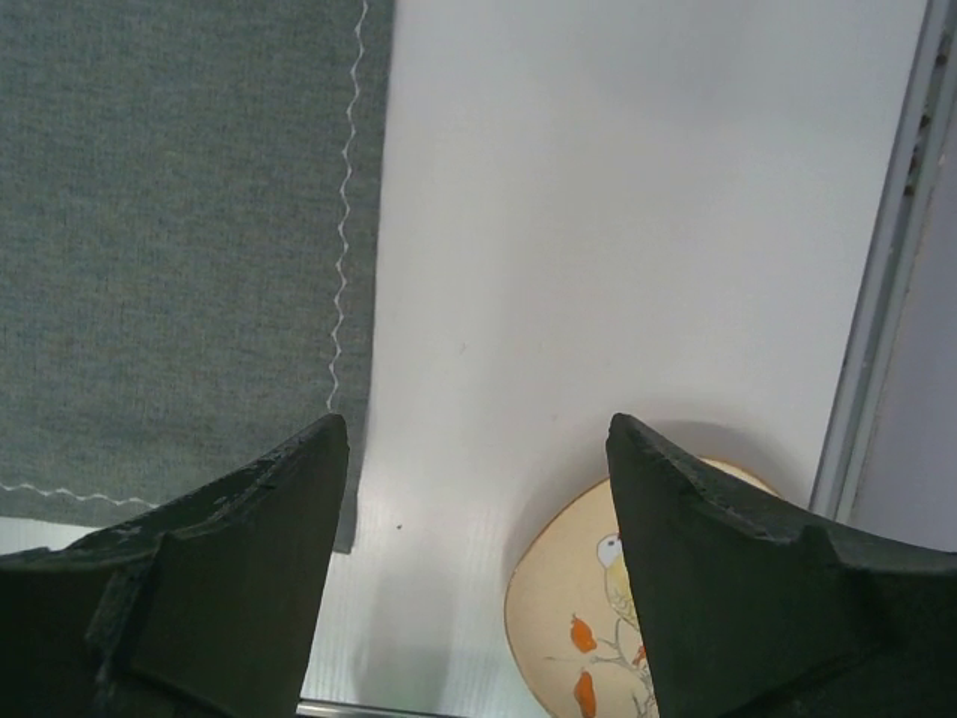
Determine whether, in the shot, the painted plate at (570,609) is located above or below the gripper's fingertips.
Below

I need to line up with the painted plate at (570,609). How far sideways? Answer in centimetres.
Right 5.8 cm

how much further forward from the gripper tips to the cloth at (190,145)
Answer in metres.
0.227 m

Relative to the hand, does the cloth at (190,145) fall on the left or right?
Left

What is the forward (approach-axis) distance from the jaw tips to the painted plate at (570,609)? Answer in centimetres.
2.8 cm

